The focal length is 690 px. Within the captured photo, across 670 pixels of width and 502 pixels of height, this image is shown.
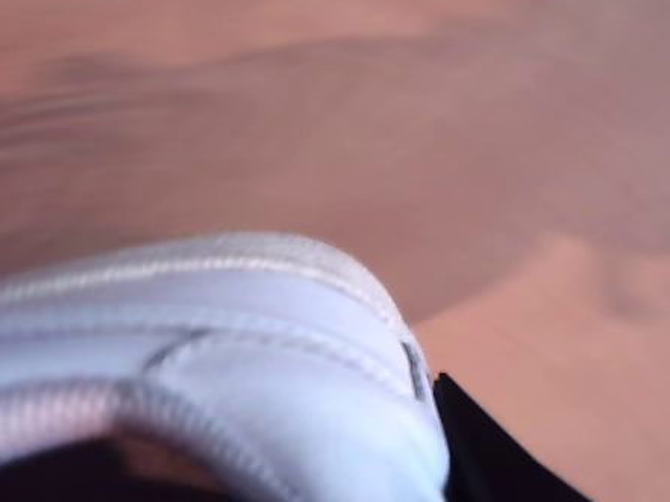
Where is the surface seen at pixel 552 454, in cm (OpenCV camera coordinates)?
(7.1, 6.7, 22.3)

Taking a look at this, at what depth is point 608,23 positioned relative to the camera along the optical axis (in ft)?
0.67

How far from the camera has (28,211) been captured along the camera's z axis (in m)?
0.23

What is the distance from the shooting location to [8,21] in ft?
0.74

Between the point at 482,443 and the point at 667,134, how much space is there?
0.15m

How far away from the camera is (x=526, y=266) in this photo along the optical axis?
21.6 centimetres

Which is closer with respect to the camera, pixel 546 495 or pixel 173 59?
pixel 546 495

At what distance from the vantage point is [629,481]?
22.1 cm

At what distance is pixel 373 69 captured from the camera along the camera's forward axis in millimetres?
214

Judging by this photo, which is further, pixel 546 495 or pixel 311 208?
pixel 311 208

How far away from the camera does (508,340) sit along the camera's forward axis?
0.722 ft

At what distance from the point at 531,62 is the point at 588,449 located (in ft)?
0.41

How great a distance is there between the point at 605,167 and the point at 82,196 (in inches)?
6.56

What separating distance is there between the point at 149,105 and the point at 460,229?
0.11 metres

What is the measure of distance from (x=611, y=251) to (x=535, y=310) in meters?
0.03

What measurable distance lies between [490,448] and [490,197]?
128mm

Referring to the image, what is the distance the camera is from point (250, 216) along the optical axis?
8.83 inches

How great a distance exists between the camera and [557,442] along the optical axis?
0.22 meters

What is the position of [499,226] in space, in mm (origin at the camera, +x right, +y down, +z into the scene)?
(52, -8, 216)

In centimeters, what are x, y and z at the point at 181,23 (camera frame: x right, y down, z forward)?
(-4.7, -7.0, 21.8)

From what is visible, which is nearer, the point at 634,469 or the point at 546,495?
the point at 546,495
